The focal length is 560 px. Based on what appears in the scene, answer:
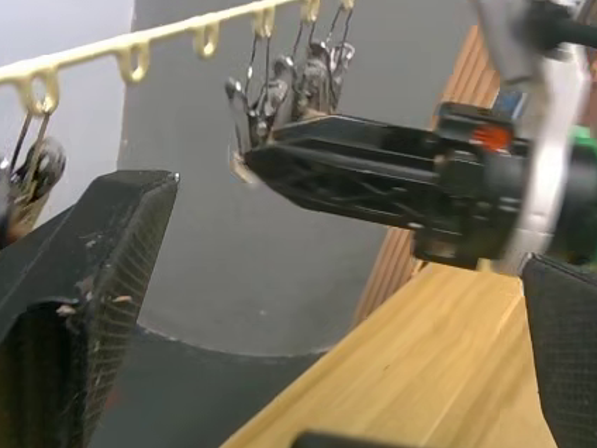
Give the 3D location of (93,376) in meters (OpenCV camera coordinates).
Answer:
(-0.025, 0.019, 0.070)

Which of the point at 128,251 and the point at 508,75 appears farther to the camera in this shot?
the point at 508,75

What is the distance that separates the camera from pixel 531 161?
187mm

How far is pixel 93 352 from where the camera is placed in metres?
0.067

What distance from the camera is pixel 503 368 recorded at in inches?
16.11

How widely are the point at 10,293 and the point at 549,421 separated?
3.28 inches

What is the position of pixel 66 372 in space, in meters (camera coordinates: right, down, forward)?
(-0.028, 0.018, 0.067)

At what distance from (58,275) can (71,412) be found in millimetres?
18

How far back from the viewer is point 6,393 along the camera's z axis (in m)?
0.064

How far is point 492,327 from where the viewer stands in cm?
44.4

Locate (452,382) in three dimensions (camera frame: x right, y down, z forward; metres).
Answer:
(0.113, 0.116, 0.401)

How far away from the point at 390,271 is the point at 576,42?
2.248ft

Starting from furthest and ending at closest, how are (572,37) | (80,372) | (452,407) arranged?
(452,407), (572,37), (80,372)

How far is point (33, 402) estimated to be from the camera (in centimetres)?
6.8

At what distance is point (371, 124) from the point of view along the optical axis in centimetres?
20.1

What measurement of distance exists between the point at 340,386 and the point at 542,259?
0.306m

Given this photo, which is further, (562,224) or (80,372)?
(562,224)

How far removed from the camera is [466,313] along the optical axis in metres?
0.459

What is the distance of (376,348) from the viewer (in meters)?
0.424

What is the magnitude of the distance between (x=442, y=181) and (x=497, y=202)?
0.068 feet

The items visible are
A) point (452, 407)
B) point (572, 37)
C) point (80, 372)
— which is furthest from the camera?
point (452, 407)

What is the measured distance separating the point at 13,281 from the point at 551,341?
84mm

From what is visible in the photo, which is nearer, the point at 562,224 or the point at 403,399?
the point at 562,224
